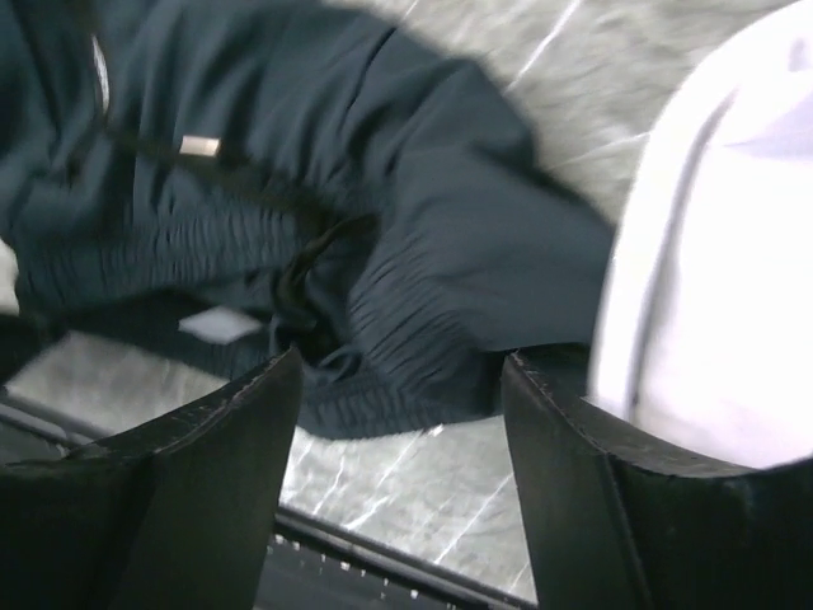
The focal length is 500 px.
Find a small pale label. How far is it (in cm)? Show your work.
Position in the image: (221, 324)
Endpoints: (214, 308), (227, 343)
Apparent span = sqrt((227 - 214)^2 + (343 - 308)^2) = 37 px
Real span: about 2.1 cm
Depth = focal length * real span / apparent span = 500 * 2.1 / 37 = 28.4 cm
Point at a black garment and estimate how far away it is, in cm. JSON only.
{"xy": [348, 115], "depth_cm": 22.8}
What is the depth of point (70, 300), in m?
0.27
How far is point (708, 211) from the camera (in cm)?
17.8
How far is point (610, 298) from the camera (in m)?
0.17
